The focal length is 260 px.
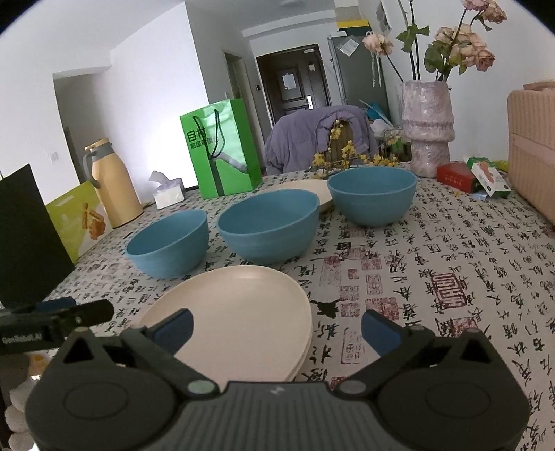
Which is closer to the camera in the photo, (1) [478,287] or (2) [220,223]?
(1) [478,287]

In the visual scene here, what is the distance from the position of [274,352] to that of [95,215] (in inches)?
32.51

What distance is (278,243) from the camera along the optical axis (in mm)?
329

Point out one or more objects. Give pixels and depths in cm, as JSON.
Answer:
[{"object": "green paper bag", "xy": [222, 146], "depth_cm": 69.8}, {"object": "yellow thermos", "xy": [111, 180], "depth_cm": 74.3}]

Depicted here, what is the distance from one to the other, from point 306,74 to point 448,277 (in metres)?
5.187

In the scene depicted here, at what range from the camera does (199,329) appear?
0.278 m

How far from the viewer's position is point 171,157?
3154 mm

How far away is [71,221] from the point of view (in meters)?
0.629

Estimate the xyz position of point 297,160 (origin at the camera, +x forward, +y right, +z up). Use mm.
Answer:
(1309, 104, 480)

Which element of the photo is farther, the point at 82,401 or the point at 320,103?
the point at 320,103

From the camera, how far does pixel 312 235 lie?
358mm

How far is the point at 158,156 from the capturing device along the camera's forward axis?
3188mm

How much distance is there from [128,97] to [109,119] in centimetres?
55.5

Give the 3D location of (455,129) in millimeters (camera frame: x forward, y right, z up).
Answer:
(1013, 936, 640)

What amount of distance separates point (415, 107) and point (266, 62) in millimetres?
4998

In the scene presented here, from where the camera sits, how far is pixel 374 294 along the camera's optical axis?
28.6 centimetres

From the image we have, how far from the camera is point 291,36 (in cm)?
368.7

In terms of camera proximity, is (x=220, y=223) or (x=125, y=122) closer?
(x=220, y=223)
